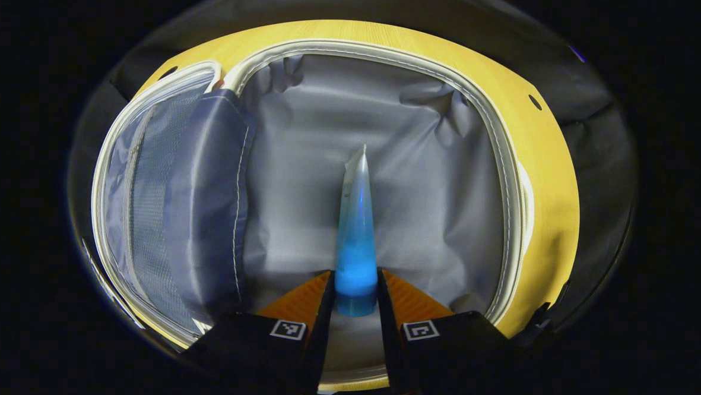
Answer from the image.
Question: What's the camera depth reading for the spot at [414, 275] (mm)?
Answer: 148

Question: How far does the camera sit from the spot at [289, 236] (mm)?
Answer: 133

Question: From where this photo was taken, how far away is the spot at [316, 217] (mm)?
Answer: 140

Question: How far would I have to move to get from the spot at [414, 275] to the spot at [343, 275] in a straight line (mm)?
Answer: 69

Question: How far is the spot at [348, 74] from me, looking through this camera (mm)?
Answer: 136

